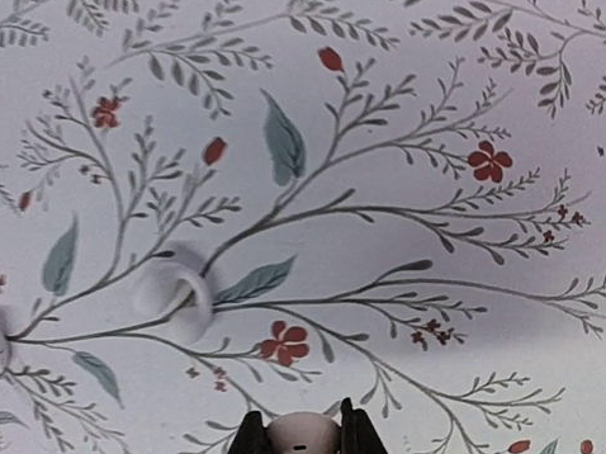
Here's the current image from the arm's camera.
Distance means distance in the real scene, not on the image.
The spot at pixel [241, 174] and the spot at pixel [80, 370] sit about 0.099 meters from each other.
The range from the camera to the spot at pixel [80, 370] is 0.146 meters.
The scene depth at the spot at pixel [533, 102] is 0.131 meters.
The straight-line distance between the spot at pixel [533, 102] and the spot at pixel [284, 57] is 0.088 meters.
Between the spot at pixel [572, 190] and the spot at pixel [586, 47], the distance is 0.056 meters.
